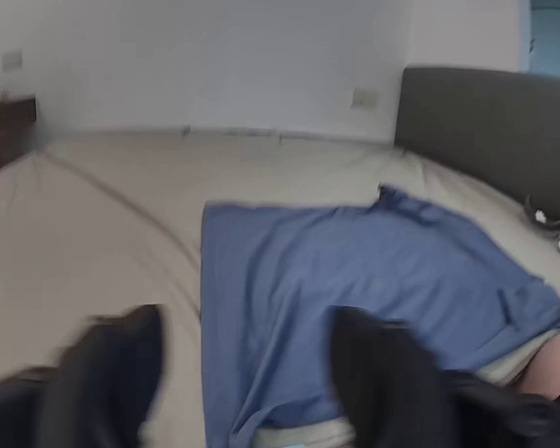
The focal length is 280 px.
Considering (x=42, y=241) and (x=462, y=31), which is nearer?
(x=42, y=241)

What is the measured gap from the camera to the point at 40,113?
112.5cm

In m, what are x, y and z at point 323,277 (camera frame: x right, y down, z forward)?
(0.070, 0.086, 0.441)

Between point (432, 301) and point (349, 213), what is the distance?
0.991 ft

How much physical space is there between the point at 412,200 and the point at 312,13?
1.205 metres

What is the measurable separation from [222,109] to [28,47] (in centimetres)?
126.6

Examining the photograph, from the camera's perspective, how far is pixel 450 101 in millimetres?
1141

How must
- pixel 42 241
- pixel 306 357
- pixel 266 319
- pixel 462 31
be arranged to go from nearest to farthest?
1. pixel 306 357
2. pixel 266 319
3. pixel 42 241
4. pixel 462 31

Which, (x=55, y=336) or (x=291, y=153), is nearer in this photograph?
(x=55, y=336)

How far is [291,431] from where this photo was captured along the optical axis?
23.3cm

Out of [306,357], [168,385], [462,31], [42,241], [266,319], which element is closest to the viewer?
[168,385]

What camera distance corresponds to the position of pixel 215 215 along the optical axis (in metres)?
0.584

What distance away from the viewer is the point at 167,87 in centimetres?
126.3

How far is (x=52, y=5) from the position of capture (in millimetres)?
838

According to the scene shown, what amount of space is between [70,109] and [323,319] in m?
1.651

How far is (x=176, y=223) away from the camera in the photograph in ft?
1.767

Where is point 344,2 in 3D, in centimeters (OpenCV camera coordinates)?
(40.6, -121.9, 121.6)

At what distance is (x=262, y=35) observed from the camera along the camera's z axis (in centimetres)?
123.7

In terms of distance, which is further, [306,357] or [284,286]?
[284,286]

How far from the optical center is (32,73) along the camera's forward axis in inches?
39.20

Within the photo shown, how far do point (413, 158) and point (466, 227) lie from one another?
801 millimetres

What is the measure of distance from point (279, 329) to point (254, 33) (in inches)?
56.43

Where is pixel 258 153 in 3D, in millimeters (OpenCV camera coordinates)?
(-84, -281, 1085)
